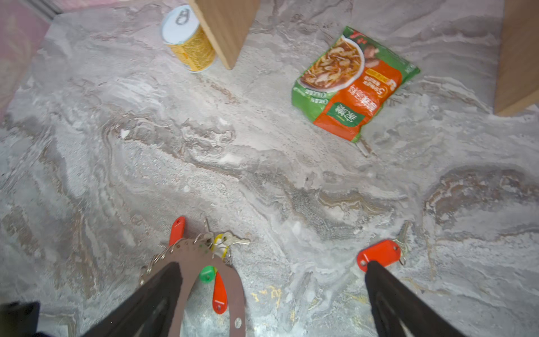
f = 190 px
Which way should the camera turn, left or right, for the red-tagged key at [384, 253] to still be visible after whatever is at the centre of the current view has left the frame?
right
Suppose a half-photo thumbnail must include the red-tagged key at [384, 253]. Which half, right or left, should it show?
right
